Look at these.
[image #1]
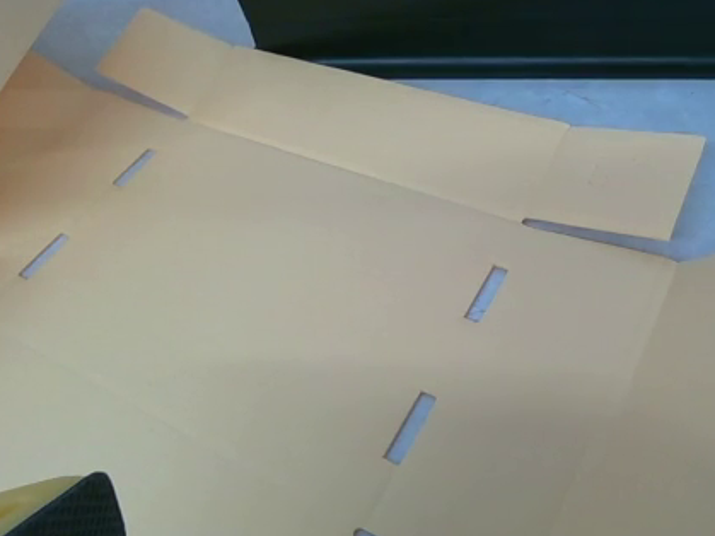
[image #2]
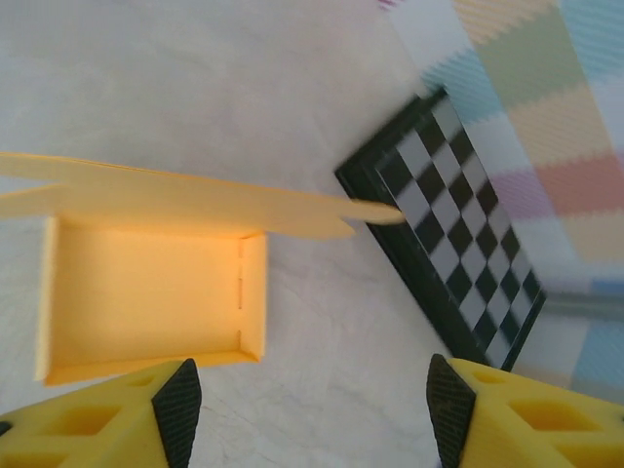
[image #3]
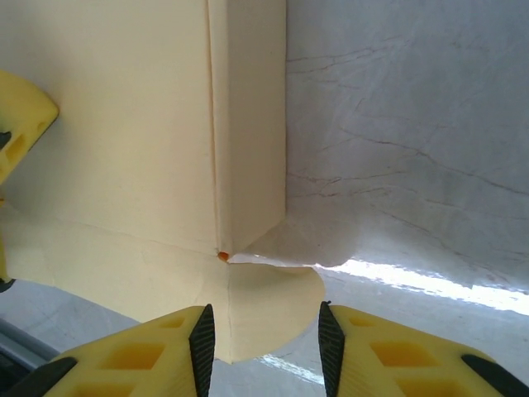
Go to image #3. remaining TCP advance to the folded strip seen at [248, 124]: 37 millimetres
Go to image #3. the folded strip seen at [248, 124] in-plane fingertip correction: 6 millimetres left, then 48 millimetres up
